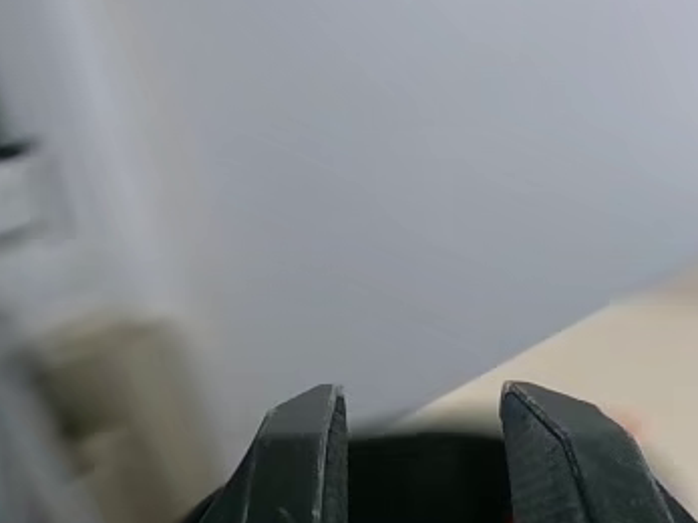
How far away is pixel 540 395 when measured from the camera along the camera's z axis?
0.093m

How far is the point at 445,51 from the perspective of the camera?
31.52 inches

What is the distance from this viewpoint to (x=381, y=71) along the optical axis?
86.1cm

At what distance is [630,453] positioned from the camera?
7.4 centimetres

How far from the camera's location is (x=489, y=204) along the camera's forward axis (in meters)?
0.811

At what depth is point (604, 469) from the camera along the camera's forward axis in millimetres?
72

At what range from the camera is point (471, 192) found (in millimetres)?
822

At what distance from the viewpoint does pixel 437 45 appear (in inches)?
31.64

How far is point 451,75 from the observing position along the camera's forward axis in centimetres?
80.2
